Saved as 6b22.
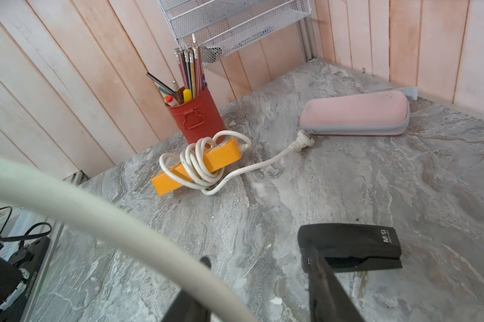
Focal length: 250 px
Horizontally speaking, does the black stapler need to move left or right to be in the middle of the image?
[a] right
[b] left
[b]
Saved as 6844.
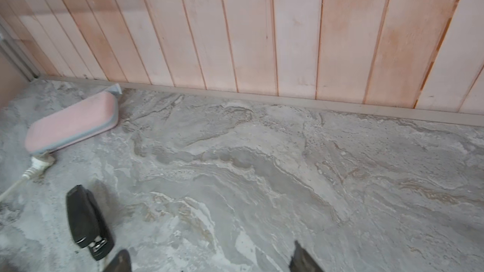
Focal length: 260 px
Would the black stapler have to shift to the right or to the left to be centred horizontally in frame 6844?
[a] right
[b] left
[a]
